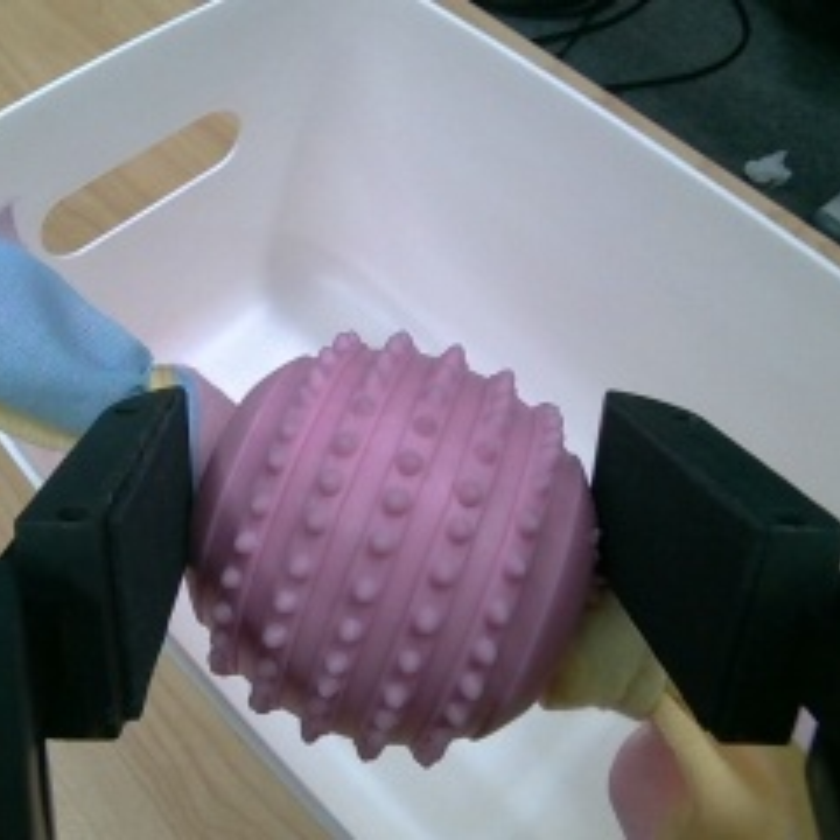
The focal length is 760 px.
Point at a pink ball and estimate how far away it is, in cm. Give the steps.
Position in the image: (397, 512)
Endpoints: (211, 457), (568, 635)
Size in the image = √((568 - 211)² + (635 - 457)²) = 399 px
Actual size ≈ 4.9 cm
Distance = focal length × actual size / size in the image = 760 × 4.9 / 399 = 9.3 cm
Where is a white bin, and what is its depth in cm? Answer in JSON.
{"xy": [432, 201], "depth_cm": 29.4}
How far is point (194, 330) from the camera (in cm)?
33.4
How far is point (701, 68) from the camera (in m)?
1.416
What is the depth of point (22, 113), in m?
0.210
